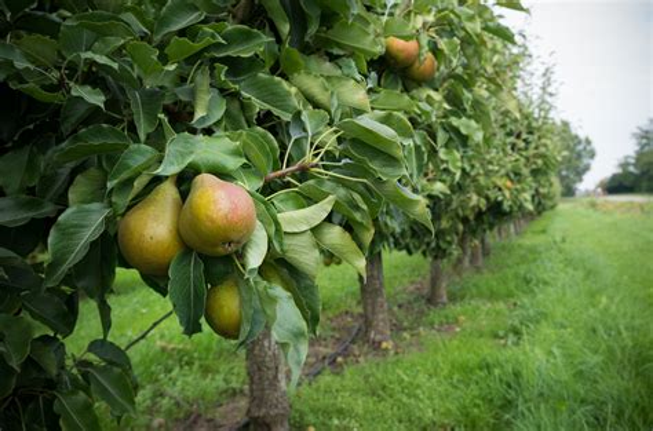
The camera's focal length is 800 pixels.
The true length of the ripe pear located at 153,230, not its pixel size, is 3.7 inches.
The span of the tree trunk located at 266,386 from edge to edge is 2.9 inches.
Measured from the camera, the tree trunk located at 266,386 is 66.0 inches away.
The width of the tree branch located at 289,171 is 0.3 inches.
